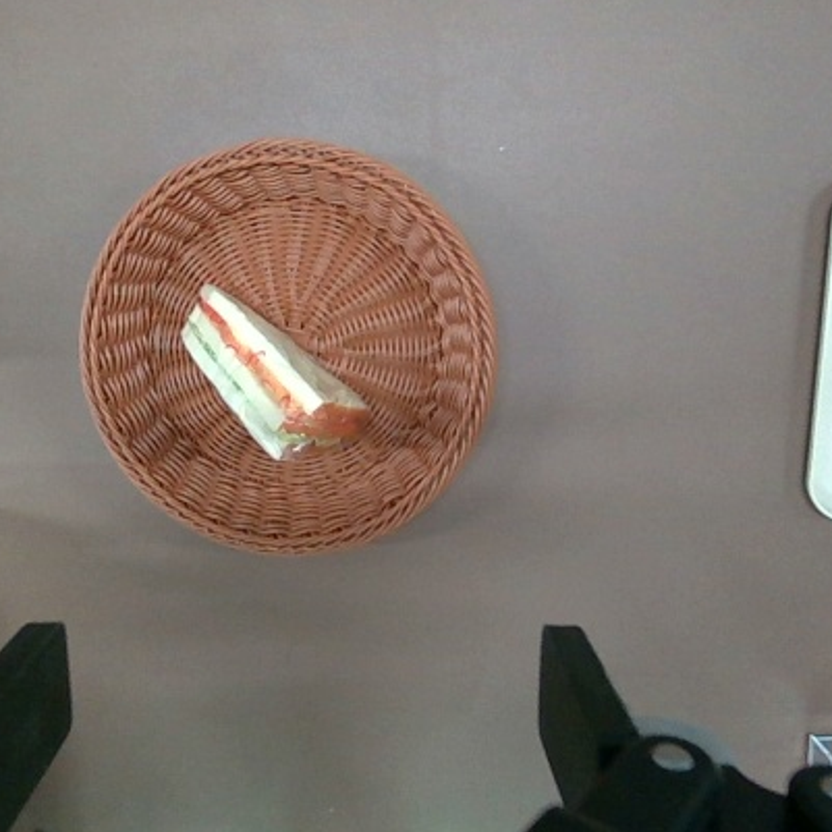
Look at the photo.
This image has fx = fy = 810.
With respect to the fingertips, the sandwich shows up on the left side of the frame.
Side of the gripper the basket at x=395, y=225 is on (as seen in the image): right
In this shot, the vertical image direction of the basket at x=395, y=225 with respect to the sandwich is up.
